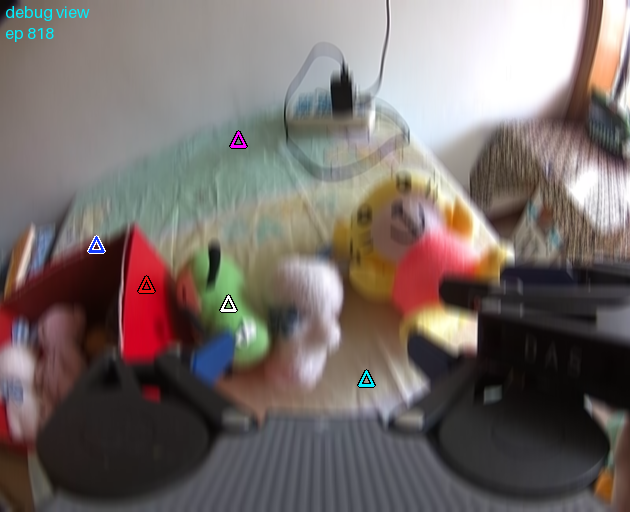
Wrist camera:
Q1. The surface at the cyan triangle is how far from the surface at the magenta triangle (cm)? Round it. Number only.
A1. 49

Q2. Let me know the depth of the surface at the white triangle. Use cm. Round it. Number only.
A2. 24

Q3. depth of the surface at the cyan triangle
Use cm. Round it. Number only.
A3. 26

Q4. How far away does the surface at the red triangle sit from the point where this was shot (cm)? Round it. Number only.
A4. 23

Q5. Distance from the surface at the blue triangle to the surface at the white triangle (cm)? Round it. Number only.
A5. 15

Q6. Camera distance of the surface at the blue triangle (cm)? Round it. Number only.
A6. 22

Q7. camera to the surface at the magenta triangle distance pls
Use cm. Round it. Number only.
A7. 53

